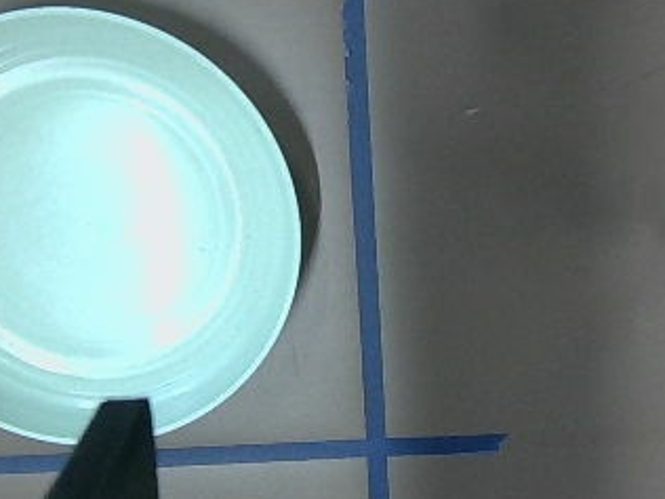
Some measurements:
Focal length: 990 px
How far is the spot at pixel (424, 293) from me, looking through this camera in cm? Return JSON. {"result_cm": 46.2}
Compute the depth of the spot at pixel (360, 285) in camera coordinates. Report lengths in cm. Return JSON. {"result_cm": 46.2}
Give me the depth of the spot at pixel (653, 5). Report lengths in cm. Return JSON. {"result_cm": 41.5}
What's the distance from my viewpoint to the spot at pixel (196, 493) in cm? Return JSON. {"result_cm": 50.0}
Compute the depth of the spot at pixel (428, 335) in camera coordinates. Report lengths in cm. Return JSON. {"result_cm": 46.8}
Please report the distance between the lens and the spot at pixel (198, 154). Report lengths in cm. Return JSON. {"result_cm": 44.0}
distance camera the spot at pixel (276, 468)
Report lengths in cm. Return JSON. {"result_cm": 49.4}
